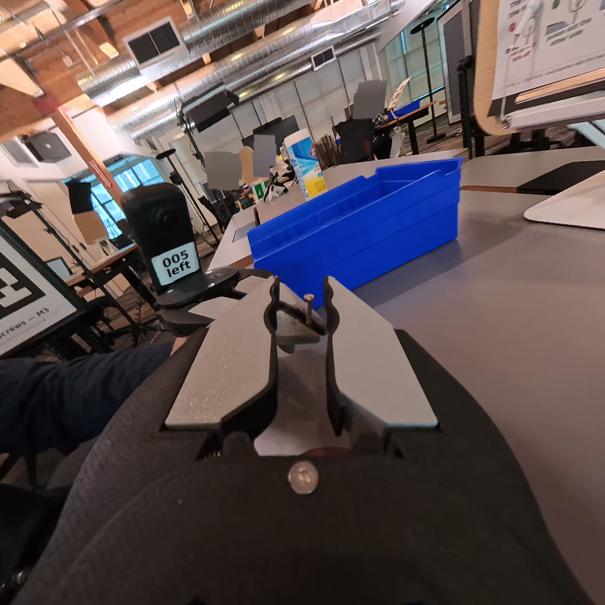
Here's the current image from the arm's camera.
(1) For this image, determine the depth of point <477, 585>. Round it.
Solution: 4 centimeters.
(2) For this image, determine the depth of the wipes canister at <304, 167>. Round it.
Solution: 84 centimeters.
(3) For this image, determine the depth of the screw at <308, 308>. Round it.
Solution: 14 centimeters.
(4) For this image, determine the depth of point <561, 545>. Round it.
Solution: 11 centimeters.
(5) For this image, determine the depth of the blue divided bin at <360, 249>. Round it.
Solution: 32 centimeters.
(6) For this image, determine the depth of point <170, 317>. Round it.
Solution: 18 centimeters.
